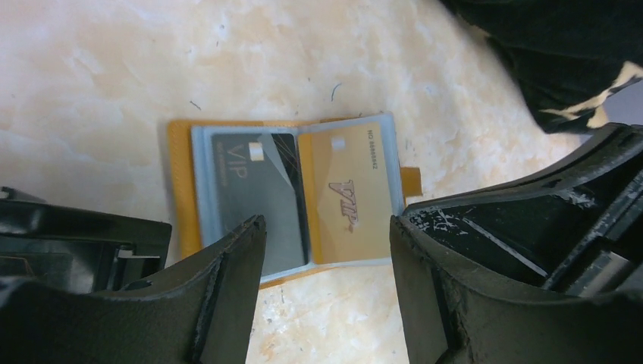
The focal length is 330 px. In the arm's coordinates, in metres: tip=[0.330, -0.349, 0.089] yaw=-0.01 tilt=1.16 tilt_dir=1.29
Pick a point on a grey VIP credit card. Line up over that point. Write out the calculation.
Grey VIP credit card: at (260, 186)
Where the gripper would land: (275, 231)
Offset right in the image ≈ -0.011 m
Offset up in the image ≈ 0.027 m
Image right, in the arm's axes = (cos(yaw), sin(yaw)) = (cos(-0.01), sin(-0.01)) = (1.000, -0.010)
Image up, in the arm's axes = (-sin(yaw), cos(yaw)) = (0.010, 1.000)
Move = offset right × image right + offset up × image up = -0.011 × (1.000, -0.010) + 0.027 × (0.010, 1.000) = (-0.011, 0.027) m
Goal = tip + move = (0.330, -0.349) + (-0.011, 0.027) = (0.319, -0.322) m
Length of the move = √((-0.011)² + 0.027²) = 0.029 m
Lined up before moving (within 0.02 m)? 0.029 ≥ 0.02, so no
